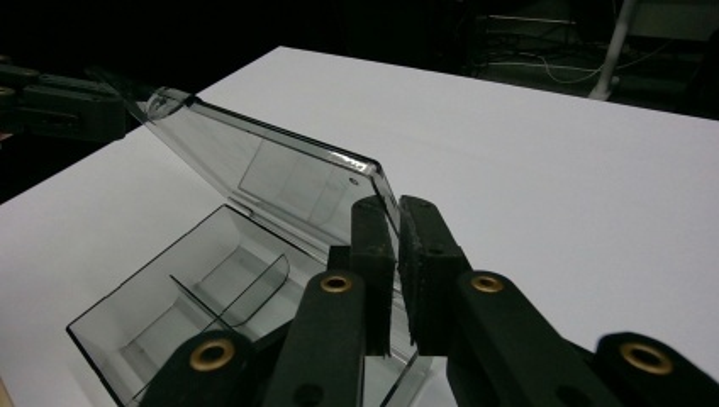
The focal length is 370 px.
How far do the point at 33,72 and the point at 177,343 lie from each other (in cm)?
18.3

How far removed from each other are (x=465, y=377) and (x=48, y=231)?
43.9cm

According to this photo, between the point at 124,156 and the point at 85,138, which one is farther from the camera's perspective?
the point at 124,156

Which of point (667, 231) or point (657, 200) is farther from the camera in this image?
point (657, 200)

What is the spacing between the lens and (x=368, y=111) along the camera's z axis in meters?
0.43

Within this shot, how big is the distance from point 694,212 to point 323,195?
0.29 meters

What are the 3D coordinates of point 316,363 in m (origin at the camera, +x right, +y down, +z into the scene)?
(-0.006, 0.023, 0.052)

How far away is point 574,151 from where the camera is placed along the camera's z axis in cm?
33.0

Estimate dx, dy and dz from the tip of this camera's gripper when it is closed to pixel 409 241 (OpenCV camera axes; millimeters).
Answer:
(3, 2, -27)

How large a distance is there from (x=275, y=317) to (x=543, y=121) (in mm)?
313

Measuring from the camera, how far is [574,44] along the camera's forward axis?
180.5 centimetres

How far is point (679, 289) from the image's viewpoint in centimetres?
22.6

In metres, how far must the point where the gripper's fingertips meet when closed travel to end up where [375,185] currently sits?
0.03

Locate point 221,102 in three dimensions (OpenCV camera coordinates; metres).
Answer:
(-0.191, -0.139, 0.510)

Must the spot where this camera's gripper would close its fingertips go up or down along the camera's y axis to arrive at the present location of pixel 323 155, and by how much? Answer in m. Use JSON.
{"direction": "up", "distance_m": 0.018}

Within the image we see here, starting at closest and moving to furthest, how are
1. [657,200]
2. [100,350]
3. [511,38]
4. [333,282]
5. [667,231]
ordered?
[333,282], [100,350], [667,231], [657,200], [511,38]

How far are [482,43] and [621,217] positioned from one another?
1966mm

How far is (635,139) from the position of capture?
328 mm

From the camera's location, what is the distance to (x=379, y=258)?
7.7 centimetres

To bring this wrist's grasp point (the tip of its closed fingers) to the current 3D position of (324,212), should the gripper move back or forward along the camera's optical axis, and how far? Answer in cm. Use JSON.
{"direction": "forward", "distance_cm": 4.2}

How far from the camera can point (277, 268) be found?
0.849 feet

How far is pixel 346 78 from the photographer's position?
1.650 ft

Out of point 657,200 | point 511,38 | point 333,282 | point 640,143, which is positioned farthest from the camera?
point 511,38

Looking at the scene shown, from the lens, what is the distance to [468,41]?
1.75 meters

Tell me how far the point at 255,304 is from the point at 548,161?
0.892ft

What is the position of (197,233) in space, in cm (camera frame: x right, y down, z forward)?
(-11.7, 2.2, 26.6)

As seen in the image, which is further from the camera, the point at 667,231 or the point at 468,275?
the point at 667,231
